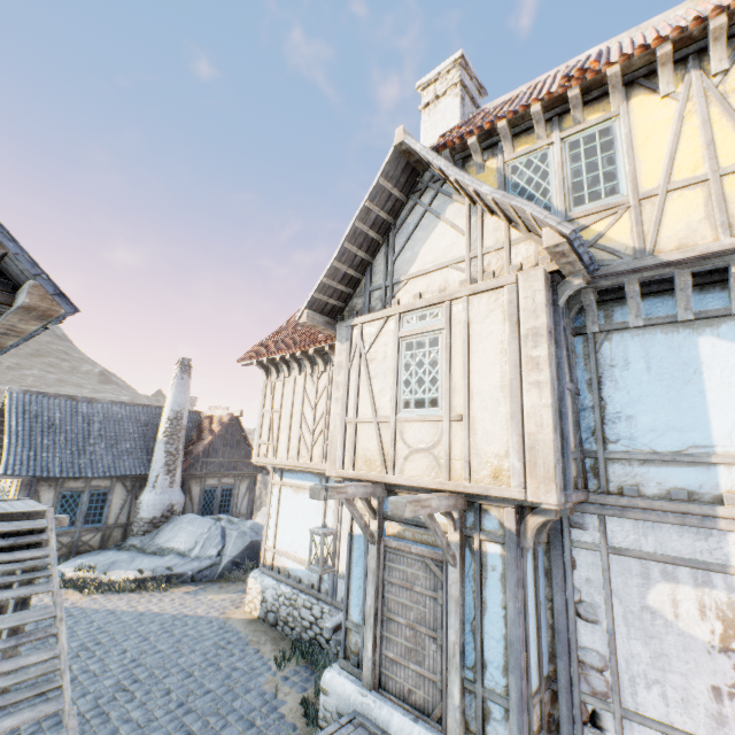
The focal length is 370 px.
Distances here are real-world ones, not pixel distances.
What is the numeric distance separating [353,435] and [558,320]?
3.78m

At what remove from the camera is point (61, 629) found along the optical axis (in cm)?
556

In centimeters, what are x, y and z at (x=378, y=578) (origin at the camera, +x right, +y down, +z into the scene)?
(17, 336, 586)

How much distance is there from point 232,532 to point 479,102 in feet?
53.5

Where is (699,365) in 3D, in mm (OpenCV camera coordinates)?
(4198, -22, 4641)

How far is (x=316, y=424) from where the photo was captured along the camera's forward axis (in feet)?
30.0

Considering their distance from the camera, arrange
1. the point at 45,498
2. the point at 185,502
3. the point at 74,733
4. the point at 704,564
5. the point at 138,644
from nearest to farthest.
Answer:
the point at 704,564 < the point at 74,733 < the point at 138,644 < the point at 45,498 < the point at 185,502

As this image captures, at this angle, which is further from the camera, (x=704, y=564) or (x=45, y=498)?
(x=45, y=498)

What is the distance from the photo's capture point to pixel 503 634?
4551 millimetres

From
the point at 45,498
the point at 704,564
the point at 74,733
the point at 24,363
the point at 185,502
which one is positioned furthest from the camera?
the point at 24,363

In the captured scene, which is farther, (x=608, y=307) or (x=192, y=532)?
(x=192, y=532)

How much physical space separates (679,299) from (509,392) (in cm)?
247

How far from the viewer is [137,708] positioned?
6.29m

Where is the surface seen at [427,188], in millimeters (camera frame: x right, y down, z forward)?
(1139, -3373, 6941)

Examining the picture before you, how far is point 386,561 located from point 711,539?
4153mm

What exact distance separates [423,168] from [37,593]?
384 inches

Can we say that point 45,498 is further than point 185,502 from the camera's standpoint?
No

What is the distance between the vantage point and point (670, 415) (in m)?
4.71

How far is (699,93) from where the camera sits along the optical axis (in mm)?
4711

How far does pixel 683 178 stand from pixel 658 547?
4628 mm

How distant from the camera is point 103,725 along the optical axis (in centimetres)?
587

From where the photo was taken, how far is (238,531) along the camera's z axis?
45.2 ft

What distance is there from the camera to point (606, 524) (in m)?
4.87
